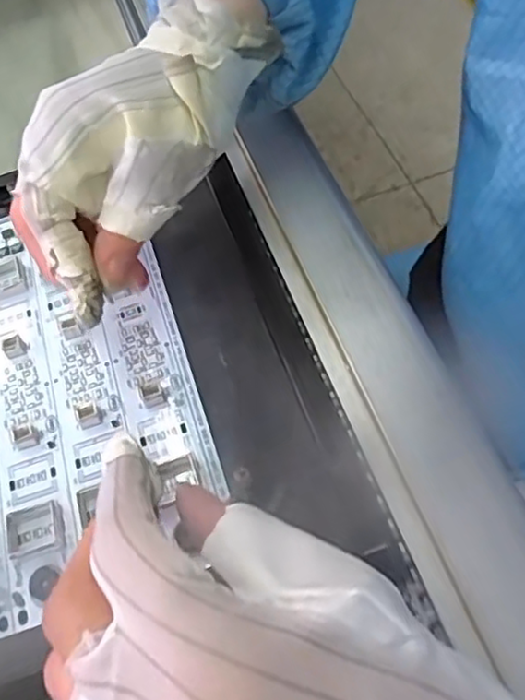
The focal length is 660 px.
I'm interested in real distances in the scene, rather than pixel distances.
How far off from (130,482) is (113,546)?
22mm

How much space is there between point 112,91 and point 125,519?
0.519 ft

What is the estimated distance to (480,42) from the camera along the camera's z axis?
0.28 metres

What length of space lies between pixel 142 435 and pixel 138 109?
0.467 feet

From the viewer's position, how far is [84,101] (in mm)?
244

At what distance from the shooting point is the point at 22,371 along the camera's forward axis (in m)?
0.32

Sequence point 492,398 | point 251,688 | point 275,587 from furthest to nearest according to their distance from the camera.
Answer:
1. point 492,398
2. point 275,587
3. point 251,688

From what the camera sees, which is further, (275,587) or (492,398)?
(492,398)

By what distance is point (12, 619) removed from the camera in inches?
10.65

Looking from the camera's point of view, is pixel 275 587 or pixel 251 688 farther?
pixel 275 587

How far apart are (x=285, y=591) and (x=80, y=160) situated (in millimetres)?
170

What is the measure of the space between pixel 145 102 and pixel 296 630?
186mm

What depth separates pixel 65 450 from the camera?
29.9 centimetres

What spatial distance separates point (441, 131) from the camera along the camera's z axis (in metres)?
1.42

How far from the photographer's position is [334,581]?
0.626 ft

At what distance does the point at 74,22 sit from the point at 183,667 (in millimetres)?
614

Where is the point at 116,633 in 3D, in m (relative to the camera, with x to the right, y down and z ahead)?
(-0.040, 0.071, 0.184)

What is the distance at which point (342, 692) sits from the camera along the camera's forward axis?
17.4 centimetres

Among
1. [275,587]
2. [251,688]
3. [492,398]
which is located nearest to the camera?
[251,688]

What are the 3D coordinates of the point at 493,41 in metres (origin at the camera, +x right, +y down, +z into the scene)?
(0.097, -0.134, 0.278)

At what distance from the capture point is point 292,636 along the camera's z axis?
0.18m

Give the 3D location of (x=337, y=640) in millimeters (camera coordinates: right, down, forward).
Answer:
(16, 68, 180)
